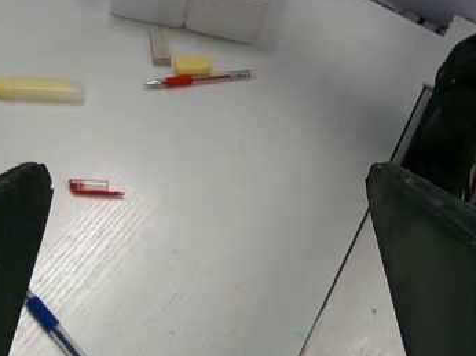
> By how much, and which way, is the blue-white pen off to the side of the gripper?
Left 0.136 metres
> If the hand keeps moving straight where it points, how far until the fingertips are level with the blue-white pen?
Approx. 0.057 metres
